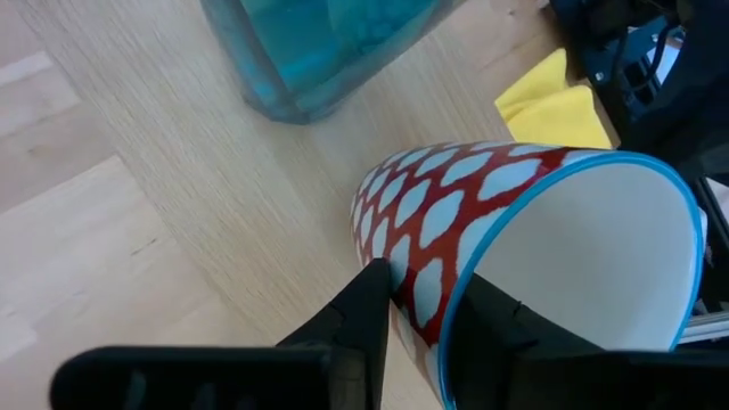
<question>Which object lies further away from the lens, the spot at pixel (409, 60) or the spot at pixel (33, 115)?</question>
<answer>the spot at pixel (33, 115)</answer>
<question>depth of the spot at pixel (205, 253)
No need to be exact.</question>
<answer>7 inches</answer>
<question>Give me the depth of the spot at pixel (349, 213). No need to be exact.</question>
<answer>8 inches</answer>
<question>What's the distance between the spot at pixel (177, 31) and the spot at pixel (349, 213)? No need to be exact.</question>
<answer>5 inches</answer>
<question>Camera distance of the spot at pixel (177, 31)? No need to be exact.</question>
<answer>7 inches</answer>
<question>Farther one, the spot at pixel (210, 108) or the spot at pixel (50, 92)?</question>
<answer>the spot at pixel (50, 92)</answer>
